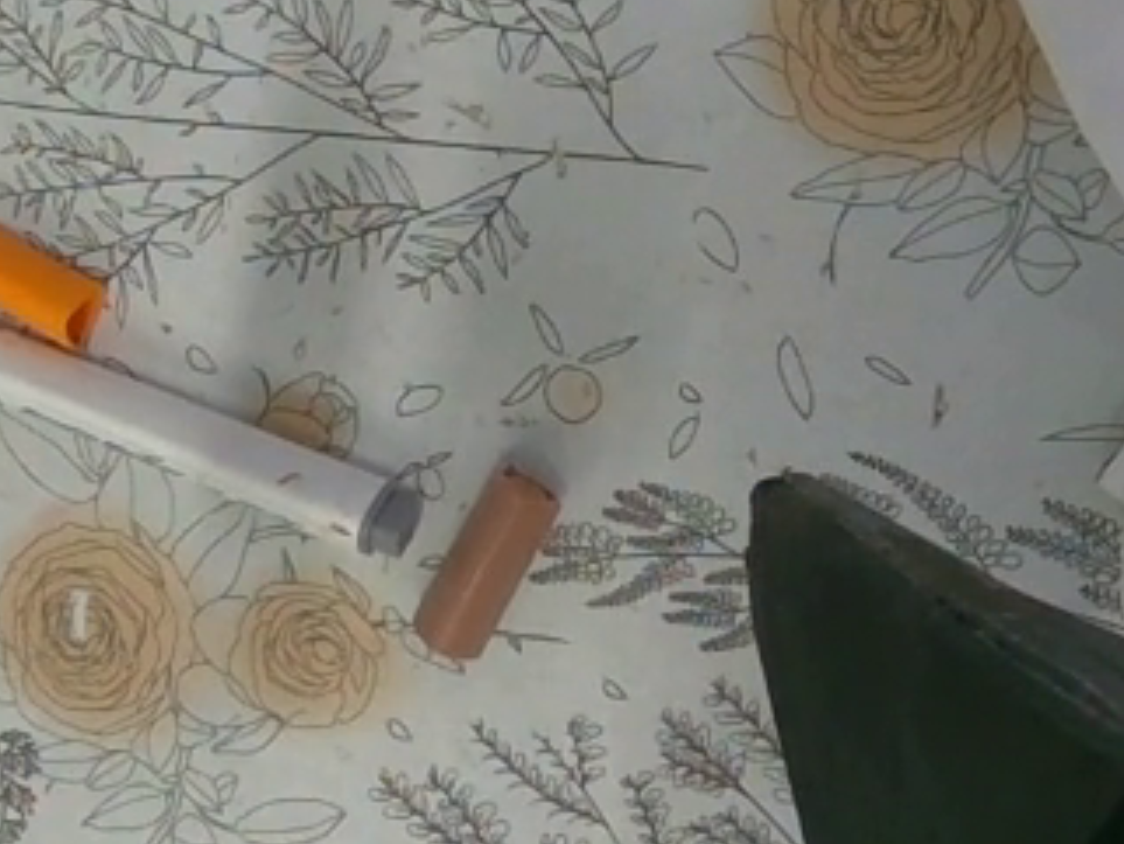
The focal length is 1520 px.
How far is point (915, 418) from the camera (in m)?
0.231
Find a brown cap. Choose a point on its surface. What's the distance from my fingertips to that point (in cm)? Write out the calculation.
Where the fingertips would meet: at (330, 503), depth: about 14.9 cm
Brown cap: at (481, 562), depth: about 24.4 cm
Forward = object depth - fingertip depth = 24.4 - 14.9 = 9.5 cm
Right of the fingertips: about 2.4 cm
Down from the fingertips: about 2.0 cm
Total distance = sqrt(forward^2 + right^2 + down^2) = sqrt(9.5^2 + 2.4^2 + 2.0^2) = 10.0 cm
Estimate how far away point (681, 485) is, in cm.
24.3
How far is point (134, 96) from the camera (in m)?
0.267
